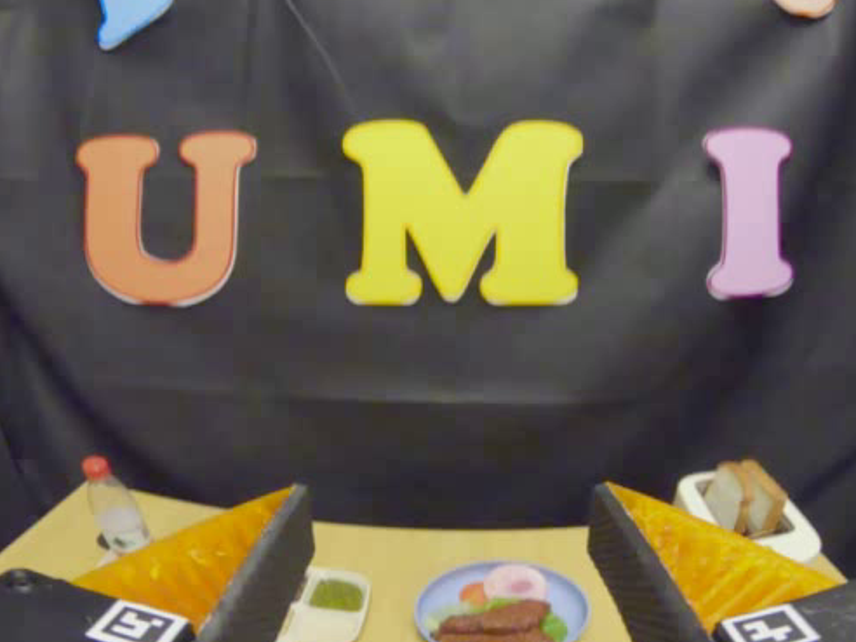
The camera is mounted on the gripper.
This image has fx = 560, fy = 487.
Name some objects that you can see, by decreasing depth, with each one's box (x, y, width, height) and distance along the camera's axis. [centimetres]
- yellow foam letter: [343, 120, 240, 186]; 83.0 cm
- orange foam letter: [77, 130, 179, 176]; 78.6 cm
- cooked meat: [437, 600, 113, 37]; 50.2 cm
- brown bread: [738, 459, 50, 79]; 49.7 cm
- clear bottle: [84, 456, 67, 101]; 48.2 cm

